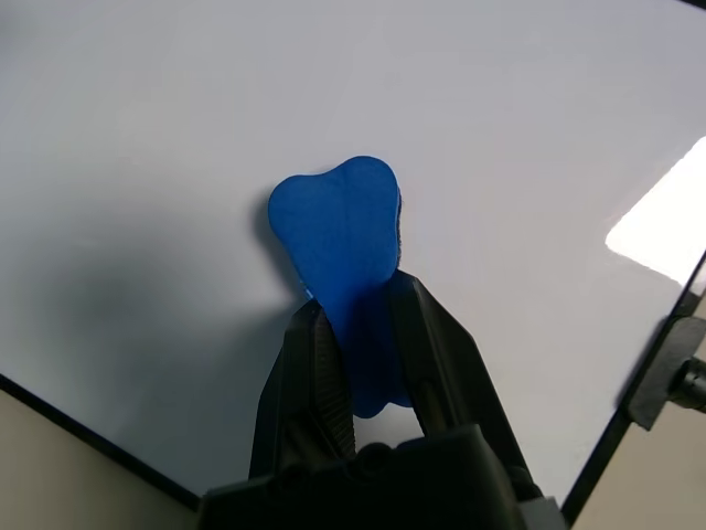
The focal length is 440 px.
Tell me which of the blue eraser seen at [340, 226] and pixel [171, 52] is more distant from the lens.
pixel [171, 52]
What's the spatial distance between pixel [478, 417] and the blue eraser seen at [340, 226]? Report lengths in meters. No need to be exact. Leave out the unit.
0.07
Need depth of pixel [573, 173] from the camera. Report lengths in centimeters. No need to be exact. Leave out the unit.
15
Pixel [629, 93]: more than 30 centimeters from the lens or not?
no
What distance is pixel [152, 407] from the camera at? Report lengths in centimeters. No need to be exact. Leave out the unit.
16
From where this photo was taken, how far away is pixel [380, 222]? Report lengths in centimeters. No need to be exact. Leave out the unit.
13
